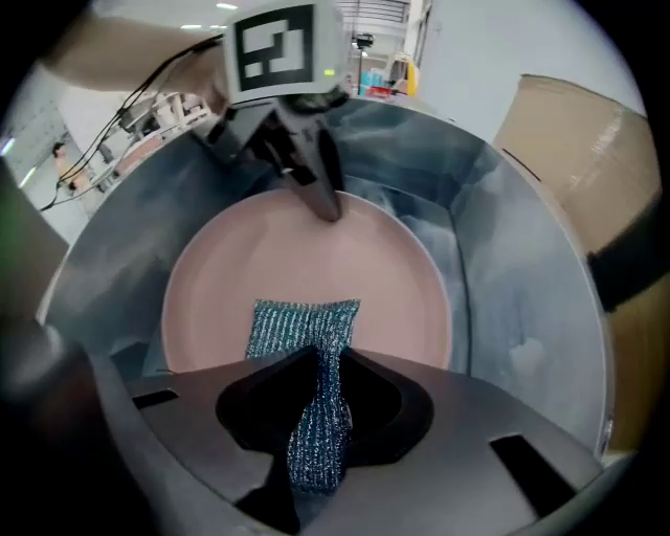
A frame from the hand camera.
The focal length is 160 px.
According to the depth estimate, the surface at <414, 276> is 6 inches from the camera.
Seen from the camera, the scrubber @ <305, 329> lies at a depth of 5 inches.
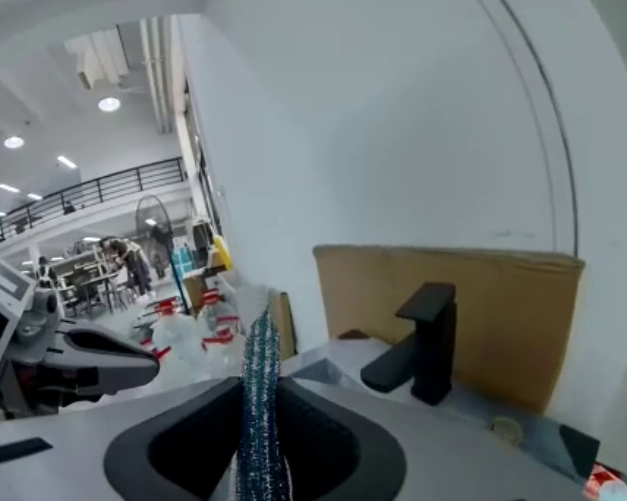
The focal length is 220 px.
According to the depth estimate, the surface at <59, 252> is 137 inches from the camera.
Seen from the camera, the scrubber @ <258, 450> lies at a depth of 3 inches.
